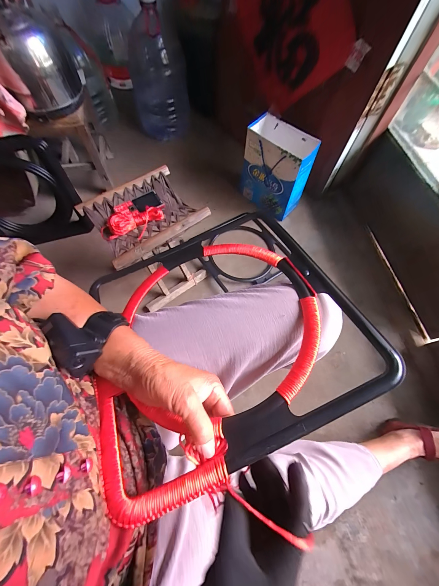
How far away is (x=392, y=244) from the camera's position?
108.1 cm

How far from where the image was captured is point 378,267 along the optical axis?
2.732ft

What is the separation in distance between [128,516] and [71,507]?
0.055 metres

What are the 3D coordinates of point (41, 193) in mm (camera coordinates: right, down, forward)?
(-773, -427, 1045)

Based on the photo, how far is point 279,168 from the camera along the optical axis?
0.851 metres

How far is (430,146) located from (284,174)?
0.973 metres

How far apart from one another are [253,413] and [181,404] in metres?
0.078

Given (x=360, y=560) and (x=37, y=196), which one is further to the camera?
(x=37, y=196)

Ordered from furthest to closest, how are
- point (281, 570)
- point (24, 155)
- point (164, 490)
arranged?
point (24, 155), point (164, 490), point (281, 570)

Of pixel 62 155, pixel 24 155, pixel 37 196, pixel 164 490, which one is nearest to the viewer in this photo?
pixel 164 490

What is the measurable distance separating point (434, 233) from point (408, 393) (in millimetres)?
679

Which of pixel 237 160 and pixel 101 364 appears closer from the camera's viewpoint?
pixel 101 364

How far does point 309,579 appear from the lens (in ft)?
1.783

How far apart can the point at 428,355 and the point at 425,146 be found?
3.732ft

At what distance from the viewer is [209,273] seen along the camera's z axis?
35.62 inches

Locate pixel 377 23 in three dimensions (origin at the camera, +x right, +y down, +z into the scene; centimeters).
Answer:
(39.0, -66.1, 59.6)

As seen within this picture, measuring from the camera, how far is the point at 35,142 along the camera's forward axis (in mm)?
744

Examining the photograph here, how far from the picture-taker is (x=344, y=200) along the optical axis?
105.6cm

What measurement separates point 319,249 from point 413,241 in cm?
39.5

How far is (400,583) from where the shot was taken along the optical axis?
0.533 m

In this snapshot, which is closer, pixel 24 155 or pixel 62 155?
pixel 24 155

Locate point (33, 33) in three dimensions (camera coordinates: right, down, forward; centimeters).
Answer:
(-50.4, -69.8, 66.9)

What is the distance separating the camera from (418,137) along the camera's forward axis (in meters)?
1.235
